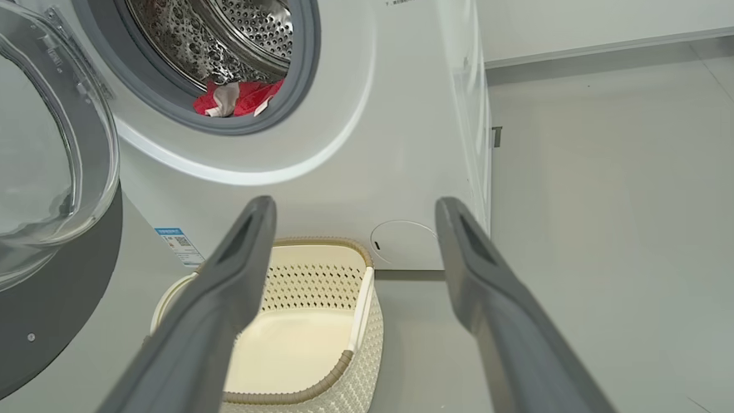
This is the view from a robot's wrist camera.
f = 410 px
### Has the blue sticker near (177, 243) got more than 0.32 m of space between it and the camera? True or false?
True

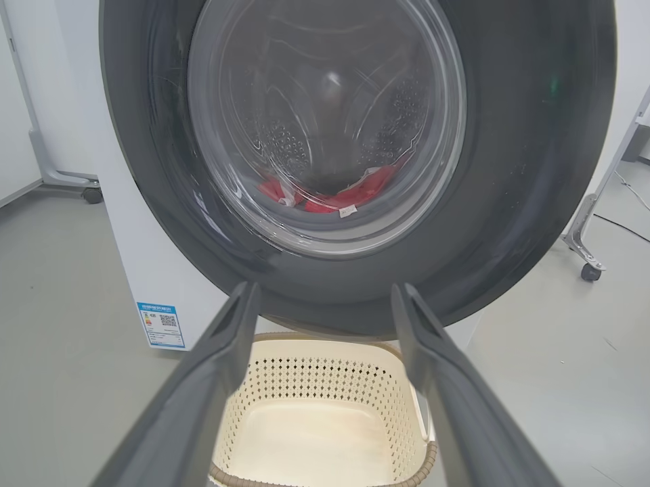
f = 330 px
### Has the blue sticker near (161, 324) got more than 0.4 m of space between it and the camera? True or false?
True

